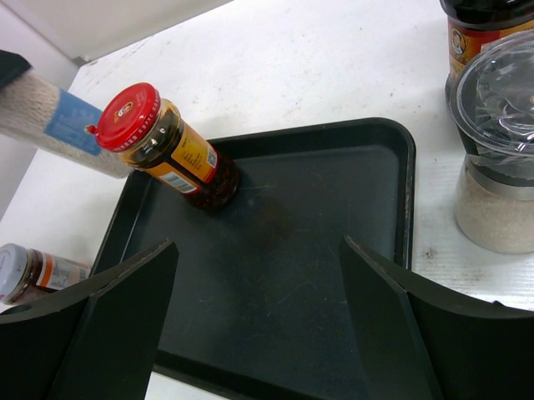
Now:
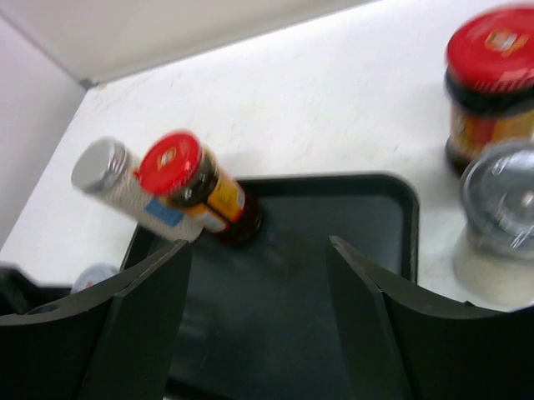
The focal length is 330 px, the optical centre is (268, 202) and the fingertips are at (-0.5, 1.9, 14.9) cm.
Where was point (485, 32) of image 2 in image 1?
out of view
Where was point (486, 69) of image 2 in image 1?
out of view
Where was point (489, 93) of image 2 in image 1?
out of view
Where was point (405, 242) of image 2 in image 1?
[400, 192]
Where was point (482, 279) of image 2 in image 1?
[485, 222]
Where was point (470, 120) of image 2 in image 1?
[469, 35]
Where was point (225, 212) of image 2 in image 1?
[194, 170]
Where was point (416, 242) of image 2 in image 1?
[412, 190]
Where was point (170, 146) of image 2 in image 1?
[127, 97]
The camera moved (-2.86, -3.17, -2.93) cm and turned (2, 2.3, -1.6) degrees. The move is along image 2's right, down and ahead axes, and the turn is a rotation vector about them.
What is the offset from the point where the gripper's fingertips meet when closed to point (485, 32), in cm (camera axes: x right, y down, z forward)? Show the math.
Same point in image 1: out of view, so can't triangulate
Estimated depth ≈ 20.8 cm
Right of the camera ≈ 13.9 cm
Down from the camera ≈ -10.9 cm
From the fingertips = (right, down, depth) − fingertips = (13.9, -10.9, 20.8) − (-0.5, 1.9, 14.9) = (14.4, -12.8, 5.9) cm
Would the fingertips close on that exact spot? no
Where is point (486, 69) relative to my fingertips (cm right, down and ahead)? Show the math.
Same point in image 1: out of view, so can't triangulate
Estimated depth ≈ 19.7 cm
Right of the camera ≈ 13.3 cm
Down from the camera ≈ -8.1 cm
From the fingertips = (right, down, depth) − fingertips = (13.3, -8.1, 19.7) − (-0.5, 1.9, 14.9) = (13.8, -10.0, 4.8) cm
Would the fingertips close on that exact spot? no
